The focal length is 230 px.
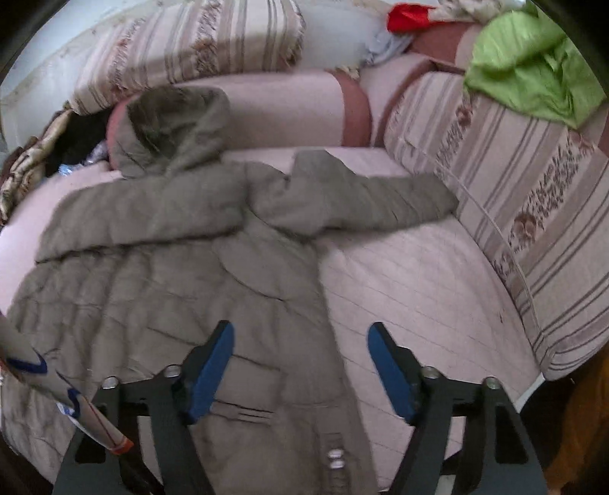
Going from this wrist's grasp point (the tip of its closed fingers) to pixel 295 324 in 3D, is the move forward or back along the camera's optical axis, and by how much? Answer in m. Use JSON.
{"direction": "forward", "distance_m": 0.072}

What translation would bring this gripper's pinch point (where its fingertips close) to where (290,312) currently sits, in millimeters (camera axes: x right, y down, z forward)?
(-11, 9, 80)

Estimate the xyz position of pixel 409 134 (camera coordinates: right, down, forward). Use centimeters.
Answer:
(28.6, -33.8, 50.1)

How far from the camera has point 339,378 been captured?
0.17 m

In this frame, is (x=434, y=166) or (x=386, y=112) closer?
(x=434, y=166)

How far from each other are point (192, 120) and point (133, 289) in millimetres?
417

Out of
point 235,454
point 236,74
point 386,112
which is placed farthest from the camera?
point 386,112

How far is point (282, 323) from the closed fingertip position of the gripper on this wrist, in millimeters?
77

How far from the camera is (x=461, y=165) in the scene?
0.37m

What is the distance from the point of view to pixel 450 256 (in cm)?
33.8

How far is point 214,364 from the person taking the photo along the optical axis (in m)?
0.08

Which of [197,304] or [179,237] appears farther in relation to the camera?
[179,237]

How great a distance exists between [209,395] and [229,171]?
36.3 centimetres

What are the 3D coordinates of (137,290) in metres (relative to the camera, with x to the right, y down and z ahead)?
(-0.185, 0.031, 0.216)

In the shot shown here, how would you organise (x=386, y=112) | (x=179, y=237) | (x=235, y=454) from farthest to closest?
(x=386, y=112)
(x=179, y=237)
(x=235, y=454)

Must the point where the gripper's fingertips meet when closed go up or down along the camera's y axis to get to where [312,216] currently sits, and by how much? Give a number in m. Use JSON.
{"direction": "up", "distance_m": 0.092}

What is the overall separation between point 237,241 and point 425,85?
61.7 cm

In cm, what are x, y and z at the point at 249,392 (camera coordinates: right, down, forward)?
(-4.2, 10.4, 16.4)

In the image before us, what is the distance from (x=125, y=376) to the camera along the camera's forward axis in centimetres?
14.7

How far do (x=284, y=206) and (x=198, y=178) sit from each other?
0.527 feet

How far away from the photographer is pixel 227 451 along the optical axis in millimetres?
131

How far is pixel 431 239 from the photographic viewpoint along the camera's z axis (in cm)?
36.6

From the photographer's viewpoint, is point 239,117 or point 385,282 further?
point 239,117

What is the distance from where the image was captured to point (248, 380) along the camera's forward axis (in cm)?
17.0

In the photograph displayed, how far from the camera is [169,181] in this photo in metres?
0.33

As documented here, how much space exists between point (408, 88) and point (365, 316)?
642 mm

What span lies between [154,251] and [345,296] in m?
0.25
